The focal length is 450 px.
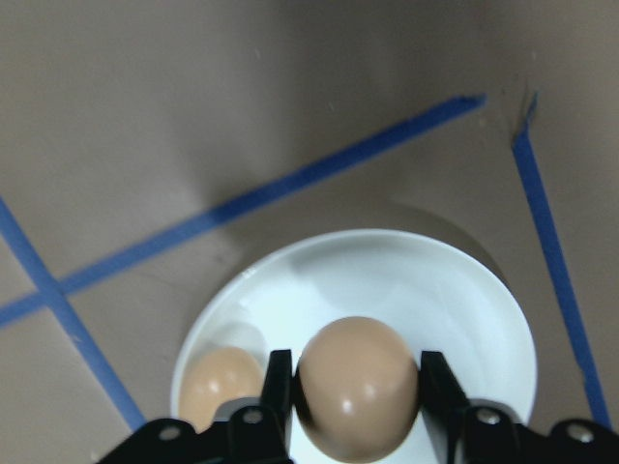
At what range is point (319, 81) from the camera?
200mm

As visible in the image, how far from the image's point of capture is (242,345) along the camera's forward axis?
8.78 inches

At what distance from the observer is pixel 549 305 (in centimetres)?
23.9

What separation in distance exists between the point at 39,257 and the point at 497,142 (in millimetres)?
223

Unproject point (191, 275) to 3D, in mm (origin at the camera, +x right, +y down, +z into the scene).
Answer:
(-60, 21, 217)

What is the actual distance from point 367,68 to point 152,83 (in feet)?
0.309

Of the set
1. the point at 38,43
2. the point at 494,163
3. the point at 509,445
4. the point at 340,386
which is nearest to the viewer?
the point at 509,445

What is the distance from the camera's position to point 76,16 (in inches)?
7.23

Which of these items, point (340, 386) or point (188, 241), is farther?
point (188, 241)

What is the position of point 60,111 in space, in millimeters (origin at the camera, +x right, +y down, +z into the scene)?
(-109, -52, 192)

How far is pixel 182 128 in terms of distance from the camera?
0.652ft

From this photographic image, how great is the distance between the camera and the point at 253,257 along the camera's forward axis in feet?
0.716

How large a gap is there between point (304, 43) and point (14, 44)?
4.73 inches

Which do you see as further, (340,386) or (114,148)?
(114,148)

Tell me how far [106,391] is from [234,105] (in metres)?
0.158

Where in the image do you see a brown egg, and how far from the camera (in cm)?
(358, 388), 12.9 cm

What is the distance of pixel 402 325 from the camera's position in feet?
0.750

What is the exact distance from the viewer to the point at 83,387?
0.748 ft
